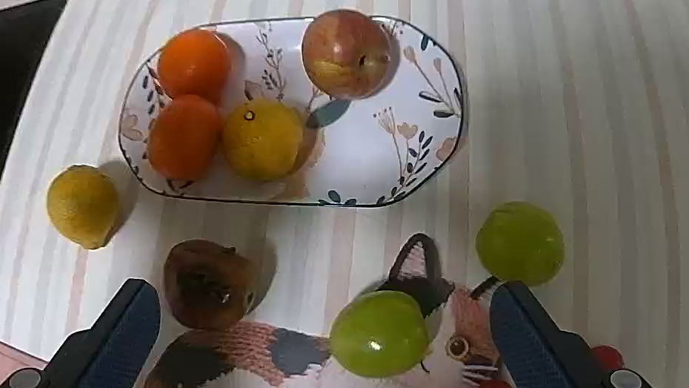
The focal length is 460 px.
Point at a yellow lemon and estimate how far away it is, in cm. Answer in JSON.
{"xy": [261, 133], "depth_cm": 30.6}
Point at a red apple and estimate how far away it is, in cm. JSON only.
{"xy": [344, 45], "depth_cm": 31.1}
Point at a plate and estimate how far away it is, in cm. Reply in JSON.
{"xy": [369, 153], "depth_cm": 34.5}
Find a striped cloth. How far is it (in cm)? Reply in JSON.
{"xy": [616, 102], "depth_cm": 33.1}
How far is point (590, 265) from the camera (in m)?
0.292
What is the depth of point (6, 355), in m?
0.341
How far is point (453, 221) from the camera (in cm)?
32.4
